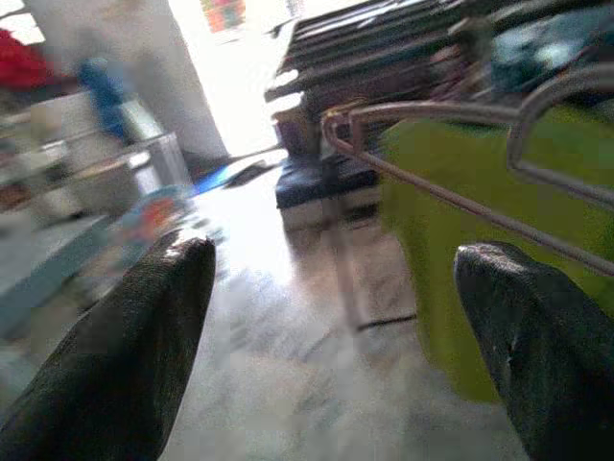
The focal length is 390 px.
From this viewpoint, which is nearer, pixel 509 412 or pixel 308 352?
pixel 509 412

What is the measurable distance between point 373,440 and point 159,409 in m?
0.964

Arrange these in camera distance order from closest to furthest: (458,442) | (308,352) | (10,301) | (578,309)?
(578,309)
(10,301)
(458,442)
(308,352)

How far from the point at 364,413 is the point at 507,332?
0.993m

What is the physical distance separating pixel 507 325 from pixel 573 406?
0.019 metres

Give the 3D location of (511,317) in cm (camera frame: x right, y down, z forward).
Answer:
(3.9, 1.7, 7.6)

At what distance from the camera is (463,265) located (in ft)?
0.328

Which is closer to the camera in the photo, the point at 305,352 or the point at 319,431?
the point at 319,431

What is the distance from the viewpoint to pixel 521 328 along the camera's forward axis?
0.239ft

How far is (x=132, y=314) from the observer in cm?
6.3

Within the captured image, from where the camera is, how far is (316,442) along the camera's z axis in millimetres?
935

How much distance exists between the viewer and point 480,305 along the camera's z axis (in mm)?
90

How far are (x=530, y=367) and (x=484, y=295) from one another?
2.0 centimetres

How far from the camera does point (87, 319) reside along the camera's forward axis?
2.45 inches

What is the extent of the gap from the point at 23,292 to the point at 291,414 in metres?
0.714

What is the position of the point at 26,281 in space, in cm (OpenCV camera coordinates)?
(-39.6, 7.2, 54.0)

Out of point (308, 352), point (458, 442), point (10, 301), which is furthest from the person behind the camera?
point (308, 352)

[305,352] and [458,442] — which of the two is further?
[305,352]

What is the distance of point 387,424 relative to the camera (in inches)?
36.49

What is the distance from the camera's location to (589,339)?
60 millimetres

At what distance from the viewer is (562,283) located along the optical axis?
72mm

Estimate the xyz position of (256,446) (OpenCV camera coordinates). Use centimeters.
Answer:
(-13.5, 53.7, 96.5)
